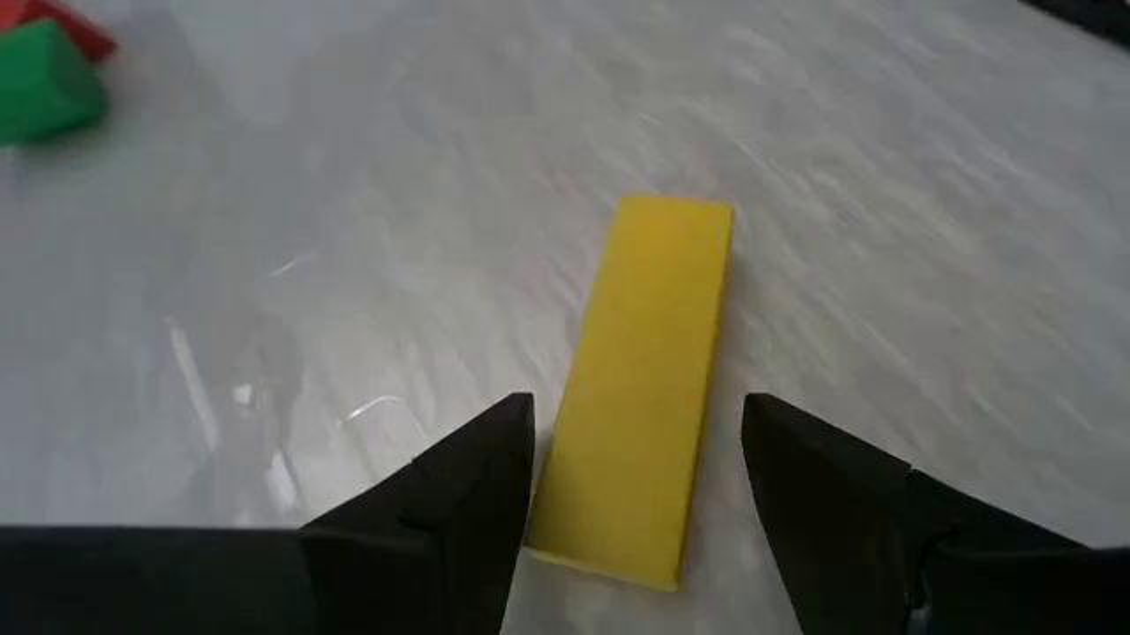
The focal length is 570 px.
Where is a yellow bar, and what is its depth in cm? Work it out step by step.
Location: (640, 381)
Opposite edges: (570, 378), (707, 399)
Apparent span = √((707 - 570)² + (399 - 378)²) = 139 px
True span ≈ 2.4 cm
Distance = focal length × true span / apparent span = 570 × 2.4 / 139 = 9.8 cm
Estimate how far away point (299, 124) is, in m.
0.177
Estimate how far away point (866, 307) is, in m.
0.123
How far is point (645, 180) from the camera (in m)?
0.149
